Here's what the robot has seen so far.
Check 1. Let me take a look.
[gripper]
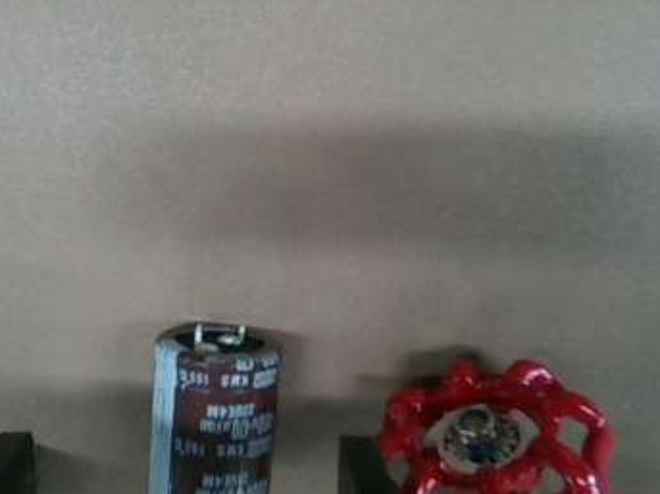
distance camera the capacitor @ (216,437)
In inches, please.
6.5in
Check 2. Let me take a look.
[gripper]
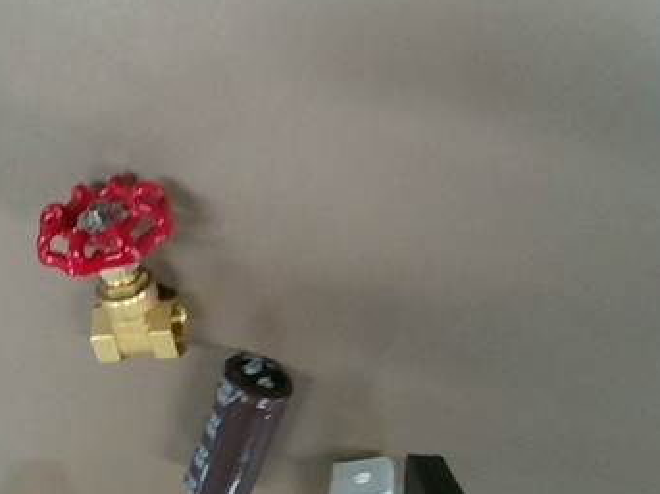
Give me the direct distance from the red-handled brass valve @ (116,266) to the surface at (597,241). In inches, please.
7.0in
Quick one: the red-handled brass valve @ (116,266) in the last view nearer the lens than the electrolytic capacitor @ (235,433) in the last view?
Yes
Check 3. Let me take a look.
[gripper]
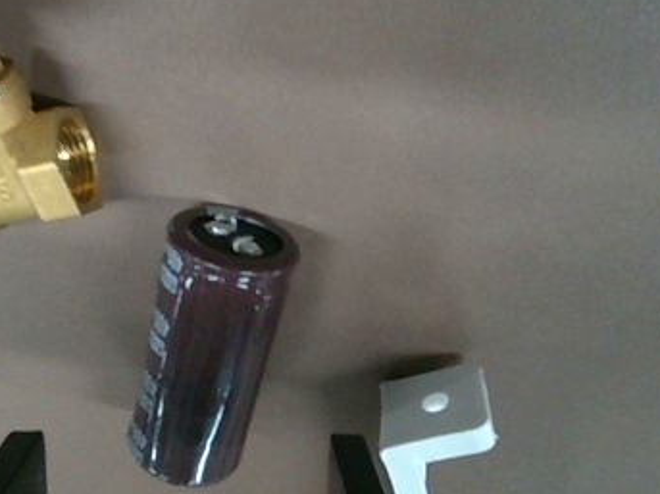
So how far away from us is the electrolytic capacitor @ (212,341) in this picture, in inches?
6.3in
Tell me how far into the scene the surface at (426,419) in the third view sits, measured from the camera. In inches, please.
7.0in
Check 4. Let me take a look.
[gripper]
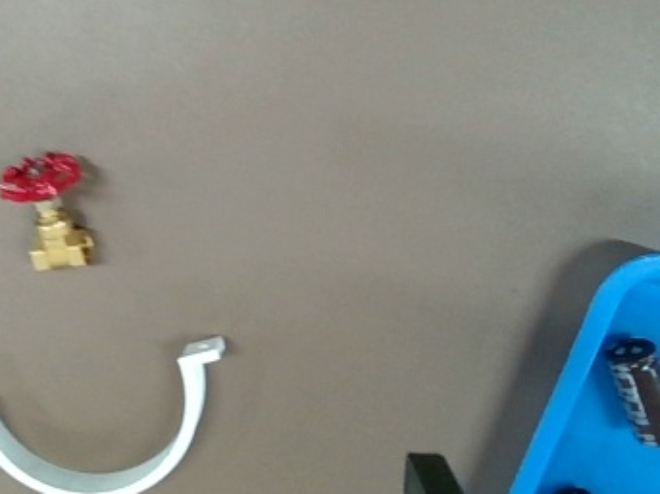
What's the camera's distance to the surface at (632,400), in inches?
19.1in
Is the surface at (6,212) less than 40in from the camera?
Yes
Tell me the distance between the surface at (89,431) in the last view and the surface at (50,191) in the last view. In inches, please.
7.2in
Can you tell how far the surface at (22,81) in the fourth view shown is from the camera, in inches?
17.8in
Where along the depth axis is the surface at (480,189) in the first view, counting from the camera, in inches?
7.4in
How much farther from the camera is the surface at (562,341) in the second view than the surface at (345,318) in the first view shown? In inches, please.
4.7in
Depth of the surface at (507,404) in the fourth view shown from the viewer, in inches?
20.2in
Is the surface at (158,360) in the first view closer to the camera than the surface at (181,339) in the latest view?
Yes
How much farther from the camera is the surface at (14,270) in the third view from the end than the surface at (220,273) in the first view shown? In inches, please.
4.5in
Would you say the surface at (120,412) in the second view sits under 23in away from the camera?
Yes
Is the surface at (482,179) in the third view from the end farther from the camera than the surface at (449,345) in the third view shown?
Yes
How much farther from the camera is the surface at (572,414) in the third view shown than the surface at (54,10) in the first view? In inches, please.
1.0in
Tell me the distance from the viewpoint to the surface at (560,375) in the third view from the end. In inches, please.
12.4in
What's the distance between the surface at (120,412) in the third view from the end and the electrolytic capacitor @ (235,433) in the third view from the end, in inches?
2.5in
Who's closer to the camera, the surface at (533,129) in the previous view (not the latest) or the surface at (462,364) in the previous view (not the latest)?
The surface at (533,129) in the previous view (not the latest)
